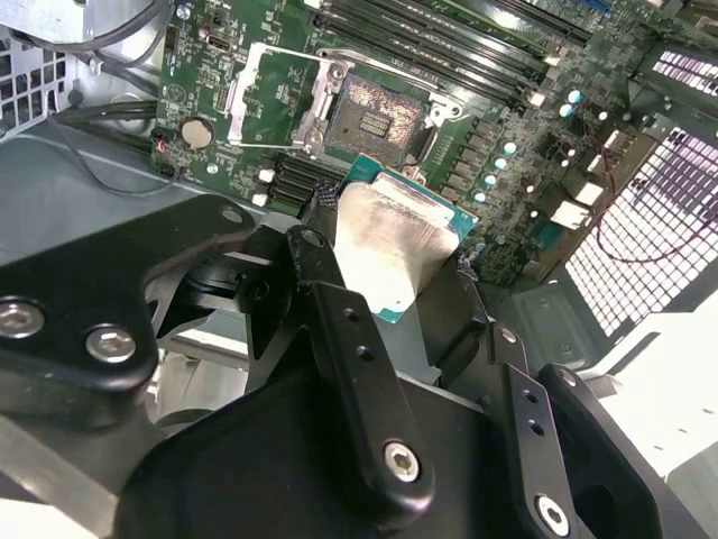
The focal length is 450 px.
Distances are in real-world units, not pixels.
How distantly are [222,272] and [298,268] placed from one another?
1.9 cm

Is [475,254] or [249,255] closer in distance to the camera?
[249,255]

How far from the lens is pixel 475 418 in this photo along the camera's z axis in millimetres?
85

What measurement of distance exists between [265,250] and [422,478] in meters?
0.07

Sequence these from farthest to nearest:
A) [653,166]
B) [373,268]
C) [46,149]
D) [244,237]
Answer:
[46,149]
[653,166]
[373,268]
[244,237]

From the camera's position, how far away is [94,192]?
28.6cm

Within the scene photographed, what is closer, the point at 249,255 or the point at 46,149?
the point at 249,255

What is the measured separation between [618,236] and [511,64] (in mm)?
128

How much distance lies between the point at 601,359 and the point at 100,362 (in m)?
0.26

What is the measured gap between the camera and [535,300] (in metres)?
0.31

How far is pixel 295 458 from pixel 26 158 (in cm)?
32.1

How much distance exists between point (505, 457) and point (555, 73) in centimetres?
27.6

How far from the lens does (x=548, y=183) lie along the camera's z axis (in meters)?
0.33

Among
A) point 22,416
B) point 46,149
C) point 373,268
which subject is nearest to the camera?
point 22,416

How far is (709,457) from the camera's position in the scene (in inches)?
20.32

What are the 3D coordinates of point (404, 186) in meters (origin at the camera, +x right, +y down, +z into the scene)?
(0.015, -0.026, 0.143)

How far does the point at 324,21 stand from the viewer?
26.6 centimetres

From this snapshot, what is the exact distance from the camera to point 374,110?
295 millimetres

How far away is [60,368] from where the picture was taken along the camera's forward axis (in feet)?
0.18

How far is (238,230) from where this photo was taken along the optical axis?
0.324 ft

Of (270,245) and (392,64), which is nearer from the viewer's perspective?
(270,245)

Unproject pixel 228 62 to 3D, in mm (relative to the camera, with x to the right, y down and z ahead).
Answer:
(-83, -132, 284)

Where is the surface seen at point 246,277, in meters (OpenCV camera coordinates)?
(-0.026, 0.002, 0.107)
